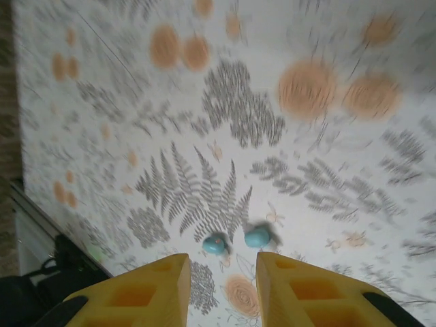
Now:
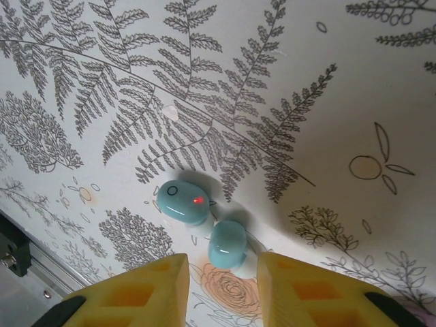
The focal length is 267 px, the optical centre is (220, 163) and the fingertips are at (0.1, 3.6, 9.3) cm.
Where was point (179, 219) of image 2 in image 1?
[211, 251]
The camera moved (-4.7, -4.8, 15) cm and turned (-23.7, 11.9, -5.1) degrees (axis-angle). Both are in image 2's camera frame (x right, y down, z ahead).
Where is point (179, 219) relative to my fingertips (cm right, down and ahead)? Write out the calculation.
Same point in image 1: (211, 251)
Lens distortion: small
Without the rotation = (211, 251) rotated by (23.7, -11.9, 5.1) degrees = (152, 135)
Disparity in y = 135 - 219 = -84 px
Pixels from centre = 135 - 163 = -28 px
Depth = (focal length * move down - pixels from centre * move ahead) / disparity = (267 * (-4.8) - (-28) * 15) / (-84) = (-1281.6 - (-420)) / (-84) = -861.6 / (-84) = 10.3 cm
Right of the camera = (x - centre x) * depth / focal length = (179 - 220) * 10.3 / 267 = -1.6 cm
Down from the camera = (y - centre y) * depth / focal length = (219 - 163) * 10.3 / 267 = 2.2 cm
From the fingertips = (right, down, depth) - fingertips = (-1.6, 2.2, 10.3) - (0.1, 3.6, 9.3) = (-1.7, -1.4, 1.0) cm
If I closed now, would that point be between the fingertips? maybe
